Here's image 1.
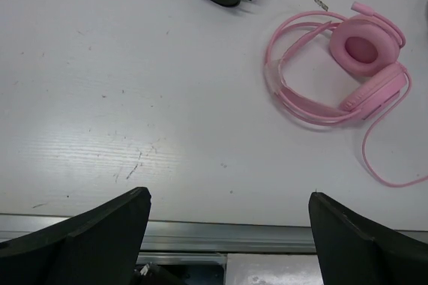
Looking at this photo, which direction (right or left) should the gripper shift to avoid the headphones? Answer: left
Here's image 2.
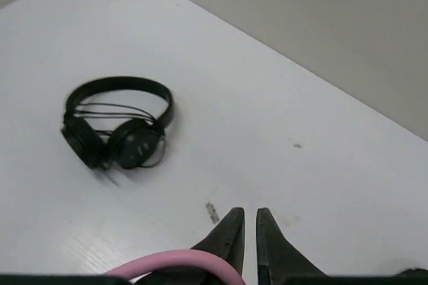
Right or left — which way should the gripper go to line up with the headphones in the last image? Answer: left
